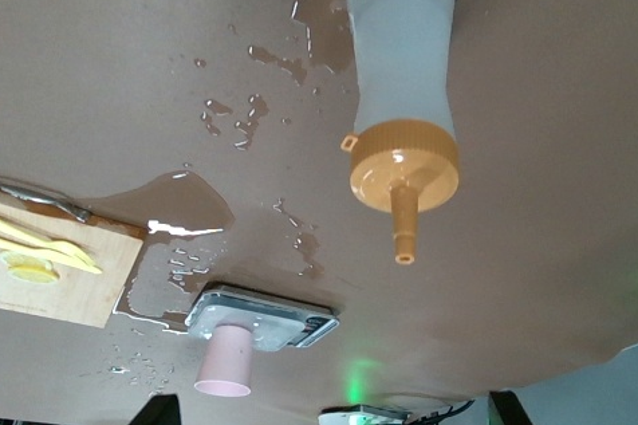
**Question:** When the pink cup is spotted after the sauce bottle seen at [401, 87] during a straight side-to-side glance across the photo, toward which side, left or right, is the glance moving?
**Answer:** Left

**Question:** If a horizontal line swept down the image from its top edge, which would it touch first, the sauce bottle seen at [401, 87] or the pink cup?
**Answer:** The sauce bottle

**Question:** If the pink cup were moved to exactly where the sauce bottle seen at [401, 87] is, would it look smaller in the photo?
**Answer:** No

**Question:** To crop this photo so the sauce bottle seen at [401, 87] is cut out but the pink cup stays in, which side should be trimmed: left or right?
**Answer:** Right

